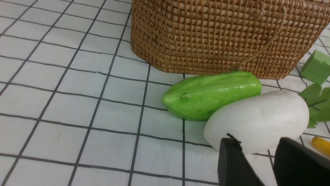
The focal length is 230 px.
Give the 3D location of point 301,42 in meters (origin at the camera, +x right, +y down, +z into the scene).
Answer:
(0.171, -0.068, 0.297)

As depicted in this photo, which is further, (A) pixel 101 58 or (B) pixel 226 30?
(A) pixel 101 58

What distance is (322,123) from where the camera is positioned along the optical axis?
0.299 m

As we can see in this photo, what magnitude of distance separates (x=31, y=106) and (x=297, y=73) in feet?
1.215

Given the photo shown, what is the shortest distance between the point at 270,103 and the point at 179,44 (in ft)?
0.390

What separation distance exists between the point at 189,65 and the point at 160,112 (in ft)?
0.262

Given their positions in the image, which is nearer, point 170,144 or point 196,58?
point 170,144

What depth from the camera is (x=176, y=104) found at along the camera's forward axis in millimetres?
233

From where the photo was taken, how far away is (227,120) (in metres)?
0.212

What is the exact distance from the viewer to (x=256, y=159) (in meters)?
0.240

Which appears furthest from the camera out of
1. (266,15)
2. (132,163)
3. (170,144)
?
(266,15)

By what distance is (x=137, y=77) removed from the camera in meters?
0.284

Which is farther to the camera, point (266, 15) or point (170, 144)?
point (266, 15)

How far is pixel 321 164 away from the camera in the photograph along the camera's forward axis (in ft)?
0.290

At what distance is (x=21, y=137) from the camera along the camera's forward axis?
0.202 metres

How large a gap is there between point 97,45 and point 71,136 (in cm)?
14.3

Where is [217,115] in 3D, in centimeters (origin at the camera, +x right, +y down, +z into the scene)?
(4.9, 1.9, 22.1)

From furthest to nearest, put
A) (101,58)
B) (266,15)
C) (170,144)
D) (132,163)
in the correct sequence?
(101,58)
(266,15)
(170,144)
(132,163)

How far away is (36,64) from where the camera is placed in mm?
264

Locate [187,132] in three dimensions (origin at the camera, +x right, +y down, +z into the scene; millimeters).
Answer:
(22, 38, 244)

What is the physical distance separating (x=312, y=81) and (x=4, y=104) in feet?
1.339

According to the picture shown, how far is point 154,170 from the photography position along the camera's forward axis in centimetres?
20.8
